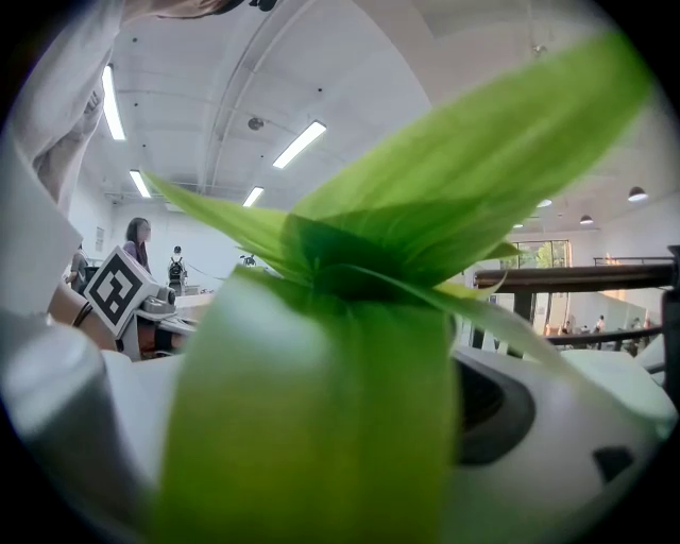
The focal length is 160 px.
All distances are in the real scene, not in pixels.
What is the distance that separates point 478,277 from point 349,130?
3438 mm

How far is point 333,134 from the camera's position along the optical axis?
2.610 meters

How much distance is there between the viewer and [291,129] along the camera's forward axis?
2.328 meters

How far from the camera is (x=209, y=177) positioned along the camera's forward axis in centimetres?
289.9

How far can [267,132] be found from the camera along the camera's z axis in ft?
7.468

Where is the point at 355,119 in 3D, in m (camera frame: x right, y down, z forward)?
(0.155, -2.684, 2.255)

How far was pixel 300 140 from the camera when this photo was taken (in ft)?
5.888

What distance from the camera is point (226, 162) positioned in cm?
274.2

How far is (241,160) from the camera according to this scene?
2.884 meters

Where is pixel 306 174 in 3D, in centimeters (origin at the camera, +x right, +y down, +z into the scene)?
(-112.0, -261.7, 401.5)

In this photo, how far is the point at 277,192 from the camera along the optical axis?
16.246 feet

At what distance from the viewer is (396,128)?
2441 millimetres

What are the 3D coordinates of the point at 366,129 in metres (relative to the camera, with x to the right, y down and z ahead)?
(0.372, -2.703, 2.504)
